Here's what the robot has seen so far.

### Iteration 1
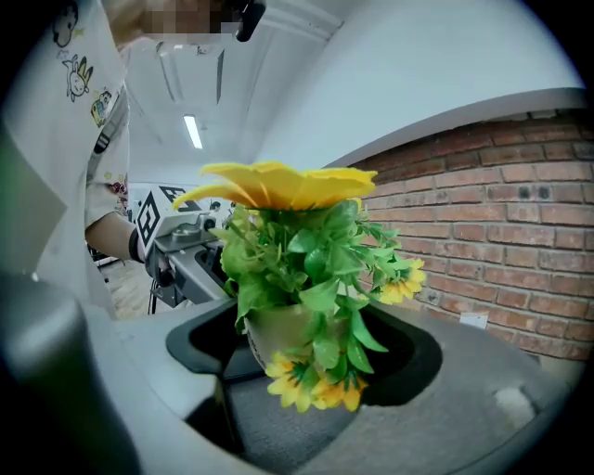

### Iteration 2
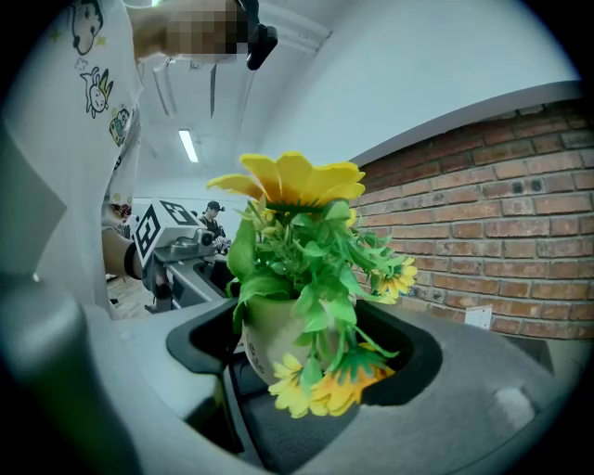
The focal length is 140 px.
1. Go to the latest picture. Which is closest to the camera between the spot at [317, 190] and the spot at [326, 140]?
spot at [317, 190]
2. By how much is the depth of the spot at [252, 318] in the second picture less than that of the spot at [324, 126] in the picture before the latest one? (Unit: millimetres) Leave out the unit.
663
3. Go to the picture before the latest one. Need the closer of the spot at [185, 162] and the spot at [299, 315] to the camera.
spot at [299, 315]
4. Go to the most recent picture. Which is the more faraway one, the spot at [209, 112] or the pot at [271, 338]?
spot at [209, 112]
